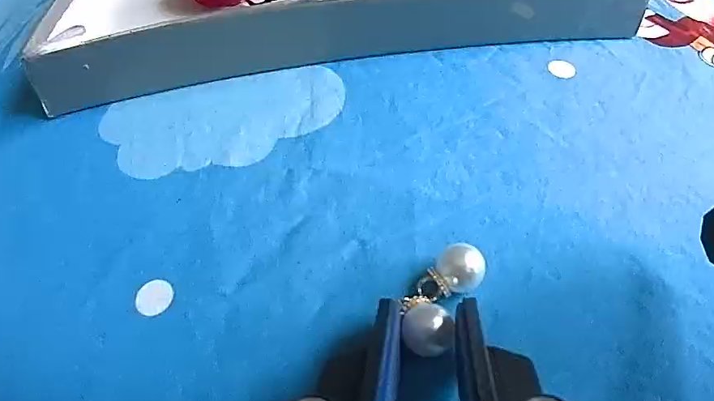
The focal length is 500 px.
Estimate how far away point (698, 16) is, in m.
0.269
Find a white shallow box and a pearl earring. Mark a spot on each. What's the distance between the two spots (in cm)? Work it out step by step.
White shallow box: pixel (121, 31), depth: about 15.6 cm
Pearl earring: pixel (459, 269), depth: about 13.2 cm
Difference in the image plane: about 14.8 cm
Depth difference = 15.6 - 13.2 = 2.4 cm
Distance = sqrt(difference in the image plane^2 + depth difference^2) = sqrt(14.8^2 + 2.4^2) = 15.0 cm
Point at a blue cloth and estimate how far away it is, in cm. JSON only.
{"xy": [54, 295], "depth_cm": 12.3}
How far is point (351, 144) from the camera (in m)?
0.171
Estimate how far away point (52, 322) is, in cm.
11.7
